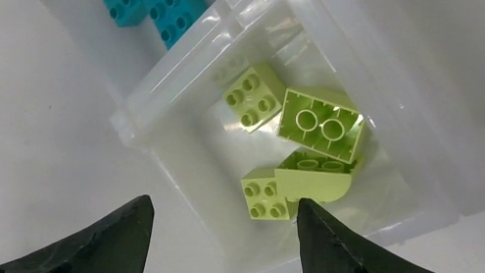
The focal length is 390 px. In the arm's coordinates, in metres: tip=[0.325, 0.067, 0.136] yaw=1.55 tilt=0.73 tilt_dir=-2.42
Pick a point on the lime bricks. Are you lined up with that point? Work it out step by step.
Lime bricks: pixel (303, 154)
Going straight down, the gripper lands at: (312, 140)
Error right in the picture ≈ -0.012 m
Error up in the picture ≈ -0.016 m
Picture right, in the arm's axes = (cos(yaw), sin(yaw)) = (cos(1.55), sin(1.55)) = (0.021, 1.000)
Picture up, in the arm's axes = (-sin(yaw), cos(yaw)) = (-1.000, 0.021)
Move = error right * picture right + error up * picture up = -0.012 * (0.021, 1.000) + (-0.016) * (-1.000, 0.021) = (0.016, -0.012) m
Target = tip + move = (0.325, 0.067) + (0.016, -0.012) = (0.341, 0.055) m
Distance to move = sqrt(0.016^2 + (-0.012)^2) = 0.02000 m
Lined up (within 0.02 m)? 0.02000 >= 0.02, so no
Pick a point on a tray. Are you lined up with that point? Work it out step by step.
Tray: pixel (201, 135)
Going straight down, the gripper lands at: (312, 140)
Error right in the picture ≈ -0.096 m
Error up in the picture ≈ -0.018 m
Picture right, in the arm's axes = (cos(yaw), sin(yaw)) = (cos(1.55), sin(1.55)) = (0.021, 1.000)
Picture up, in the arm's axes = (-sin(yaw), cos(yaw)) = (-1.000, 0.021)
Move = error right * picture right + error up * picture up = -0.096 * (0.021, 1.000) + (-0.018) * (-1.000, 0.021) = (0.016, -0.096) m
Target = tip + move = (0.325, 0.067) + (0.016, -0.096) = (0.341, -0.029) m
Distance to move = sqrt(0.016^2 + (-0.096)^2) = 0.097 m
Lined up (within 0.02 m)? 0.097 >= 0.02, so no
